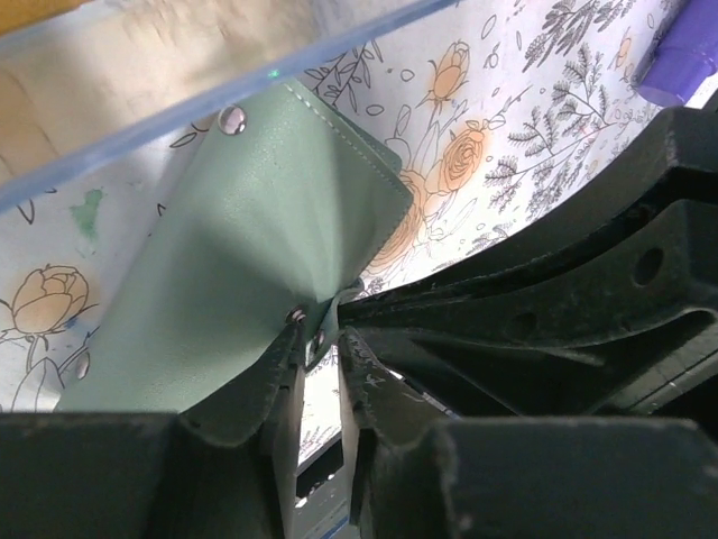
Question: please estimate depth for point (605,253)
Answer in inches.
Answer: Approximately 4.1 inches

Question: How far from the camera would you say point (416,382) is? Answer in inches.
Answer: Approximately 6.6 inches

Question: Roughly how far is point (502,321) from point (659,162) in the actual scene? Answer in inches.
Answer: Approximately 1.9 inches

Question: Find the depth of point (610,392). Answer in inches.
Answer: Approximately 4.3 inches

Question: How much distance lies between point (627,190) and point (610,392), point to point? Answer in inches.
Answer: Approximately 1.7 inches

